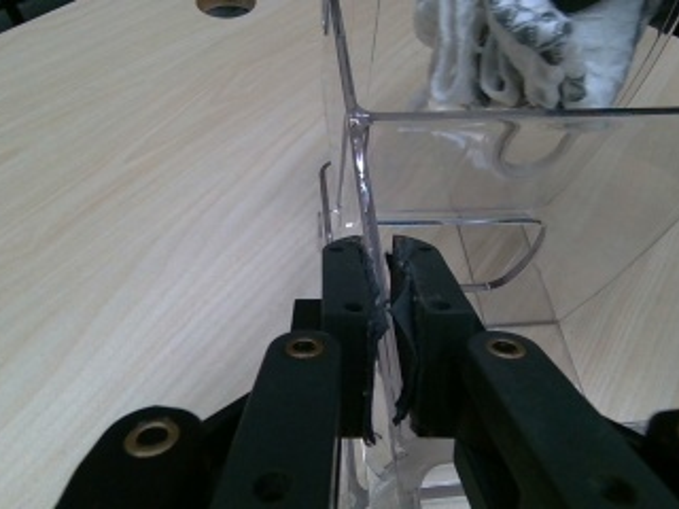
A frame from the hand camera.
Depth reading at pixel (542, 450)?
Answer: 5.2 cm
I'd like to know the distance between pixel (542, 450) and pixel (281, 367).
Answer: 3.5 cm
Determine the distance from pixel (128, 331) to pixel (194, 338).
Answer: 3.3 cm
Give the 3D distance separating pixel (54, 268) and pixel (79, 410).
Answer: 8.0 cm
What distance separates pixel (54, 268) from the camera?
Answer: 24.1 cm
Range to pixel (128, 331)?
Answer: 22.7 cm
Estimate depth: pixel (673, 124).
Answer: 14.0 cm
From where this photo was taken, how far away is pixel (79, 410)?
Answer: 20.5 cm
